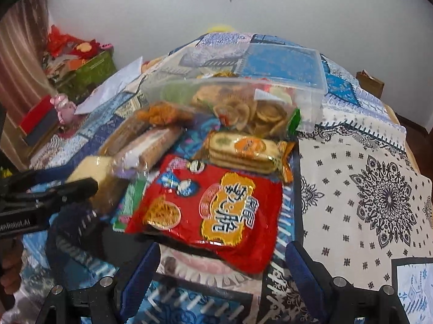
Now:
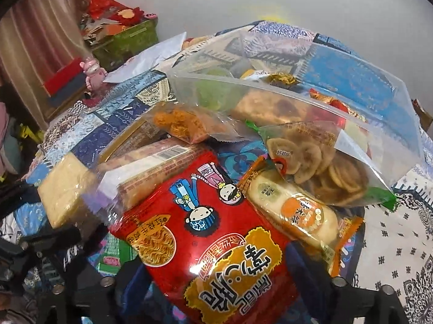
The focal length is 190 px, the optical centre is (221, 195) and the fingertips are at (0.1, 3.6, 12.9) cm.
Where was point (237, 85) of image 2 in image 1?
[191, 85]
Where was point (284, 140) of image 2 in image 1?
[222, 105]
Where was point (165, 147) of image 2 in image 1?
[151, 133]
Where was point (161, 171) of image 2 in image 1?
[159, 144]
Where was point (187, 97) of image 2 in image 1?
[157, 100]
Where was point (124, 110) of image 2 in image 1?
[107, 124]
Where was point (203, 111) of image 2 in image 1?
[171, 103]
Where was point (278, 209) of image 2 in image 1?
[231, 147]
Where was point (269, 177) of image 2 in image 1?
[221, 134]
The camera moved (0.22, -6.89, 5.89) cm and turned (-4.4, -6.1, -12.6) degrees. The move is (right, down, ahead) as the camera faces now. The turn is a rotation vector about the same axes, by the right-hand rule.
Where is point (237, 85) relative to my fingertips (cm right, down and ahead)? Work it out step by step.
Same point in image 1: (191, 85)
Lens distortion: too large to triangulate
Depth by eye ≈ 13.8 cm
Right of the camera ≈ 1.3 cm
Down from the camera ≈ -9.2 cm
Offset = (right, down, depth) - fingertips = (1.3, -9.2, 13.8) - (0.1, 3.6, 12.9) = (1.2, -12.8, 0.9) cm
Is that point where the fingertips would close? no
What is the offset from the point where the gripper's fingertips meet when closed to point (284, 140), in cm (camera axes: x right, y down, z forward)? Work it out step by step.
Same point in image 1: (222, 105)
Lens distortion: too large to triangulate
Depth by eye ≈ 11.8 cm
Right of the camera ≈ 4.2 cm
Down from the camera ≈ -3.7 cm
Offset = (right, down, depth) - fingertips = (4.2, -3.7, 11.8) - (0.1, 3.6, 12.9) = (4.1, -7.3, -1.1) cm
Is that point where the fingertips would close? no
